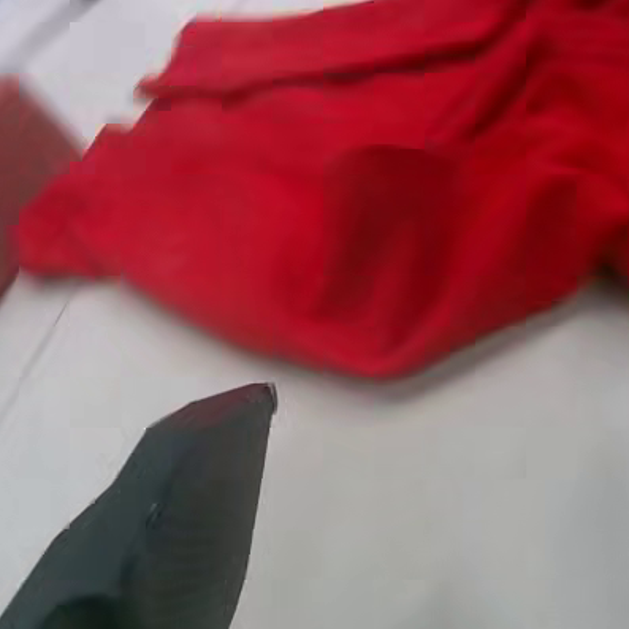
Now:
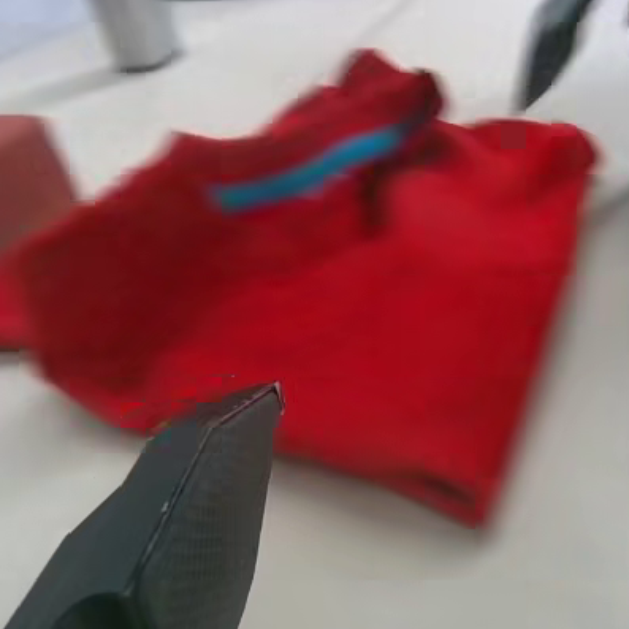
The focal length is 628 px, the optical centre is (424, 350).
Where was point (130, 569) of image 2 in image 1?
on the gripper
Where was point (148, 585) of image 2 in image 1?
on the gripper
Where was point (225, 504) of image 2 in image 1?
on the gripper
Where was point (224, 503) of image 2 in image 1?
on the gripper
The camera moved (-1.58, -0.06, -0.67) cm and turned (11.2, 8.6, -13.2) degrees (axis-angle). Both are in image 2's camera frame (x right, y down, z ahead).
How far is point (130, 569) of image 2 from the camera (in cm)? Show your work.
Match in image 1: it moves with the camera, so can't triangulate
Depth by eye ≈ 5.6 cm
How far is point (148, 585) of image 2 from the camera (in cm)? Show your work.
Match in image 1: it moves with the camera, so can't triangulate
Depth by eye ≈ 5.7 cm
